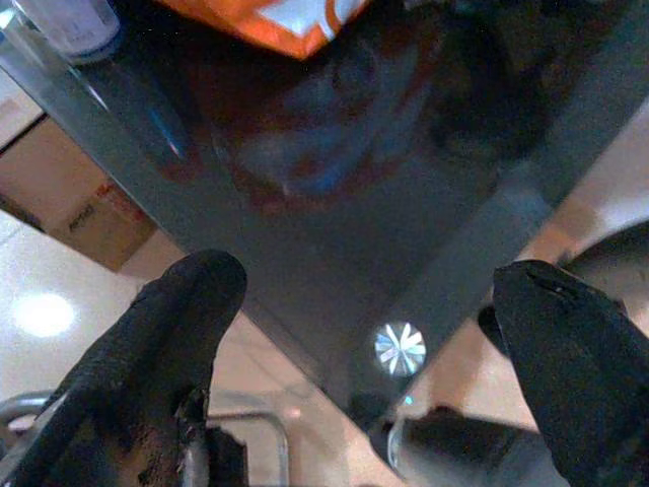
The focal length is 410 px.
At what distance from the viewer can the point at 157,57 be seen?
13.51 inches

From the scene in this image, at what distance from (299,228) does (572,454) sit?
0.709ft

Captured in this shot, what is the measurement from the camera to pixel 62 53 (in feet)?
1.089

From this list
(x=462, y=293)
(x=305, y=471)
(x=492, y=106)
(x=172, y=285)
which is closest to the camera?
(x=172, y=285)

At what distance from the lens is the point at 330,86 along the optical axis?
1.032 feet

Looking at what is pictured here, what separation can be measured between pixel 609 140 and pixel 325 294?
218 mm

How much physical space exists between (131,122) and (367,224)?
8.18 inches

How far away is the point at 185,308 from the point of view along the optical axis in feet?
0.235

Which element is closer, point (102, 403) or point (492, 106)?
point (102, 403)

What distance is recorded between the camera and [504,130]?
0.285 metres

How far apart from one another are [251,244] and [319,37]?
0.165 metres

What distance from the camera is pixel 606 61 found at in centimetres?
29.8

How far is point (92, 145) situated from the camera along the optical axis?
31.8 centimetres

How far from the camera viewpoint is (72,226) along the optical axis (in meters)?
0.731

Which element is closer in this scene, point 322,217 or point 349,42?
point 322,217

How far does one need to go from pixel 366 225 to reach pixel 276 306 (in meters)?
0.078

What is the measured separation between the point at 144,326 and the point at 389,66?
0.996 feet

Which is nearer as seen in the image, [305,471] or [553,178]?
[553,178]

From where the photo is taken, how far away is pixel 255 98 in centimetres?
31.7

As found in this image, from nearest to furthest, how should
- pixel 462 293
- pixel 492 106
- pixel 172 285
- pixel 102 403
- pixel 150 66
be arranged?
pixel 102 403 < pixel 172 285 < pixel 462 293 < pixel 492 106 < pixel 150 66

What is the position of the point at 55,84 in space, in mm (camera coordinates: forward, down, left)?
(345, -137, 233)

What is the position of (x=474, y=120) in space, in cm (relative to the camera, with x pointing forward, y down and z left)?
(29.1, -9.0, -10.3)

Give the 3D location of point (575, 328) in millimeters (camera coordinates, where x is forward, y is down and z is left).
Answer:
(70, 14, -42)
